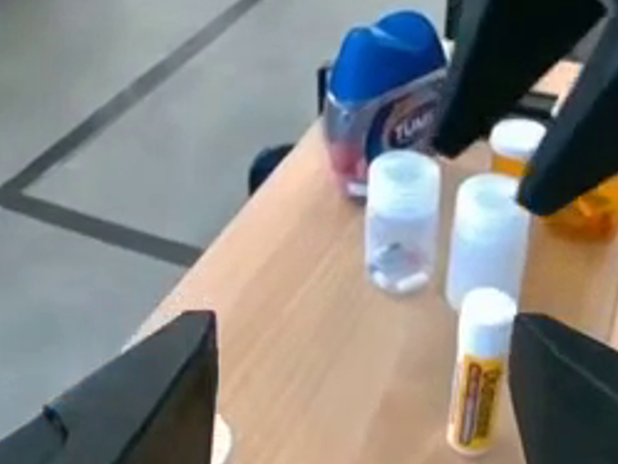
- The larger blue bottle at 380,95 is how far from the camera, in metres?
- Looks like 0.40 m.
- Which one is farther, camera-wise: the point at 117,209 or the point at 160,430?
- The point at 117,209, I'd say.
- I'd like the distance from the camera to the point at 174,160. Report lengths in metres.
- 2.33 m, roughly.
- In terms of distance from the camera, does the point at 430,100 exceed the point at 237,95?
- Nope
